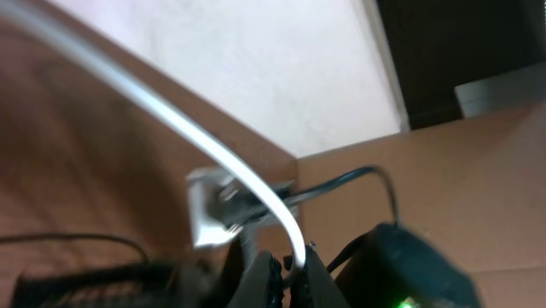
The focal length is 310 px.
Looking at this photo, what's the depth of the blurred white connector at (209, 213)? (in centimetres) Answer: 16.1 cm
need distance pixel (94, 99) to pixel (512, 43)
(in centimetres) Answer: 82.9 cm
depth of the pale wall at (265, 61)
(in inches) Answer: 22.6 in
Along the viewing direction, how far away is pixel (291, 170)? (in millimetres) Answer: 1021 mm
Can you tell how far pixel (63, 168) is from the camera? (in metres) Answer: 0.384 m
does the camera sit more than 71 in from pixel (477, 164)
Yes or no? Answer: no
